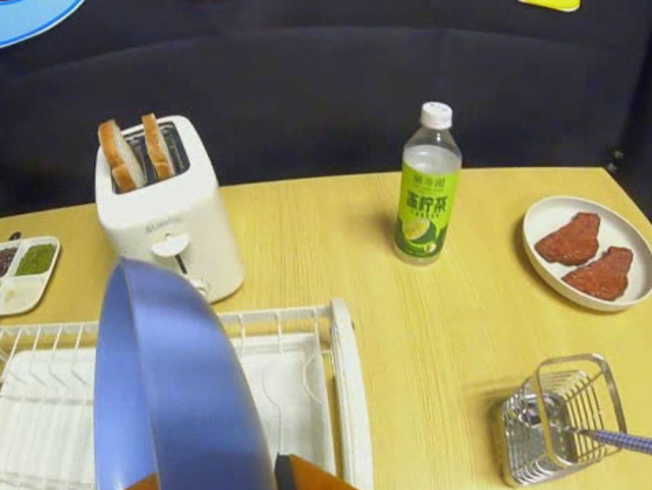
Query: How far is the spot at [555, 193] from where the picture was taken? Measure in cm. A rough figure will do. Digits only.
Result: 65
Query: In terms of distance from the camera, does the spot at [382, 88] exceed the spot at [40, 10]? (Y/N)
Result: Y
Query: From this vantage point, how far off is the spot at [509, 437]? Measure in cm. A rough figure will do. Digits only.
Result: 34
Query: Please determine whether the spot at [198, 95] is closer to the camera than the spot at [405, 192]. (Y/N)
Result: N
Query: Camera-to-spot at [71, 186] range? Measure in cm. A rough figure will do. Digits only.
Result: 67
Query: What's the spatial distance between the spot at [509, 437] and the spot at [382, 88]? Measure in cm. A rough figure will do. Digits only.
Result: 57
